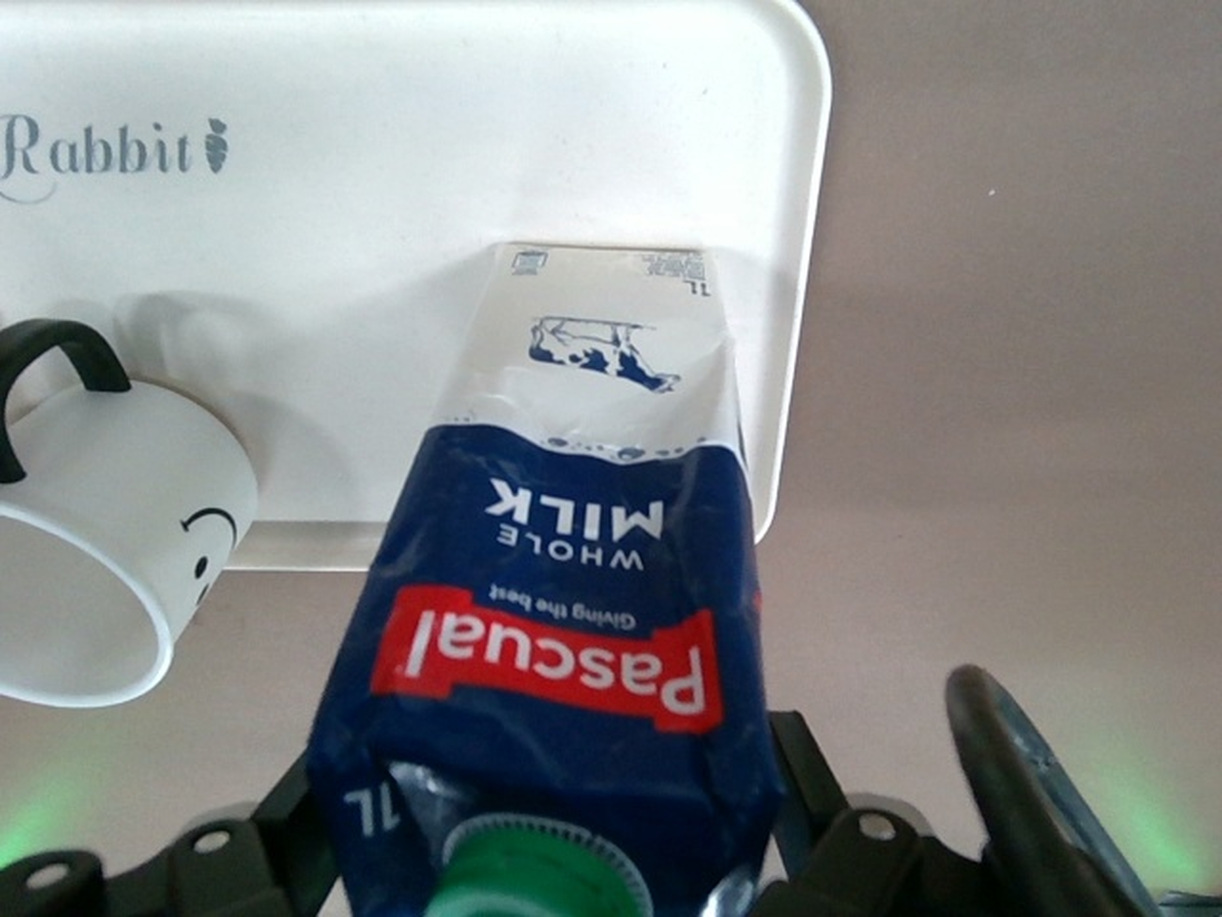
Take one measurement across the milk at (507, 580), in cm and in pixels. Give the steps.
Physical size ≈ 7.2 cm
Opposite edges: (367, 580), (757, 580)
Size in the image = 757 - 367 = 390 px
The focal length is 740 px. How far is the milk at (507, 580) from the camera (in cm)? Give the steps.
Distance = focal length * physical size / size in the image = 740 * 7.2 / 390 = 13.7 cm
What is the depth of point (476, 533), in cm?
14.0
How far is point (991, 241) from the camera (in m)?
0.255
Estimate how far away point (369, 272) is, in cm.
26.3
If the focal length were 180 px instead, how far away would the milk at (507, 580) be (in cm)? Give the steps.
Distance = focal length * physical size / size in the image = 180 * 7.2 / 390 = 3.3 cm
